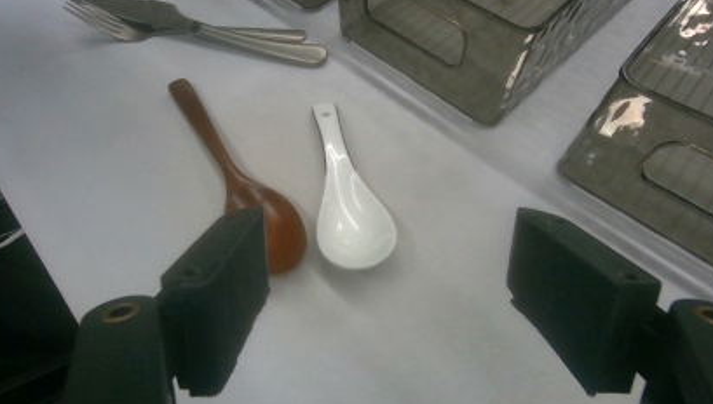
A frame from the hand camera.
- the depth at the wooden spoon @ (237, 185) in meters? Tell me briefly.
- The camera is 0.225 meters from the wooden spoon @ (237, 185).
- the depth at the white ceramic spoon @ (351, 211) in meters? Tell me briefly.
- The camera is 0.215 meters from the white ceramic spoon @ (351, 211).
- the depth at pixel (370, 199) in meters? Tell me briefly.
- The camera is 0.219 meters from pixel (370, 199).
